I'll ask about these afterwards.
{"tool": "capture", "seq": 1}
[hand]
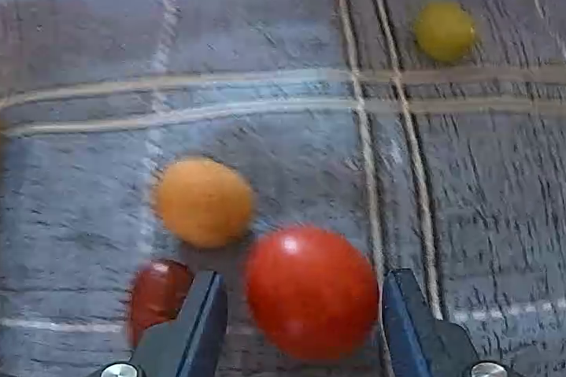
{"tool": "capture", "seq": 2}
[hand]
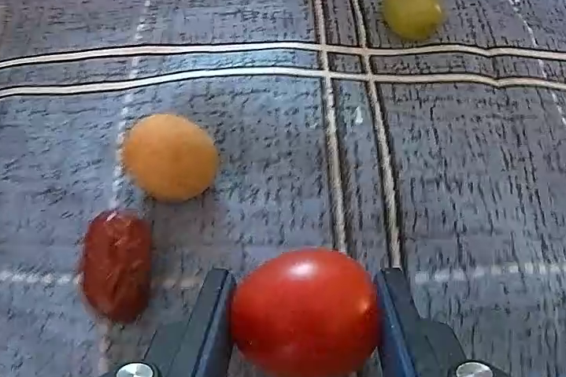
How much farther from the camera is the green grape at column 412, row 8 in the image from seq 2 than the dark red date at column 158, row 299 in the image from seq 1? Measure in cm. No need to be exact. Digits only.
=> 5
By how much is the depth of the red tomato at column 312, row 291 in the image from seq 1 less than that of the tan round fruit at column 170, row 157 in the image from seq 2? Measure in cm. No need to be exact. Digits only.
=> 2
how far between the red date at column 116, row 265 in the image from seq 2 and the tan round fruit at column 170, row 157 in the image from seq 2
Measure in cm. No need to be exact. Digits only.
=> 3
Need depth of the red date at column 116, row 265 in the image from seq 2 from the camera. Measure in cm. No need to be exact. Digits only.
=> 12
